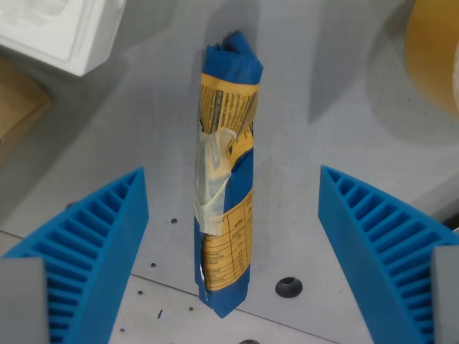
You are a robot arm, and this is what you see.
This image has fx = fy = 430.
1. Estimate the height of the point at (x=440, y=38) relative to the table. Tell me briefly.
Its height is 3.3 cm.
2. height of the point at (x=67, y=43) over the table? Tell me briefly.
Its height is 4.7 cm.
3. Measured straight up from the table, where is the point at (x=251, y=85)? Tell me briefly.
Its height is 3.6 cm.
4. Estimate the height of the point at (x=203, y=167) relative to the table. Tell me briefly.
It's 3.4 cm up.
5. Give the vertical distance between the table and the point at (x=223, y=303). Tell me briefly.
Its height is 3.6 cm.
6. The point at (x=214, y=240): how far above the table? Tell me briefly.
It's 3.7 cm up.
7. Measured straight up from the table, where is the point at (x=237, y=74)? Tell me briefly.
Its height is 3.6 cm.
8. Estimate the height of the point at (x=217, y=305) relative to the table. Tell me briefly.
It's 3.7 cm up.
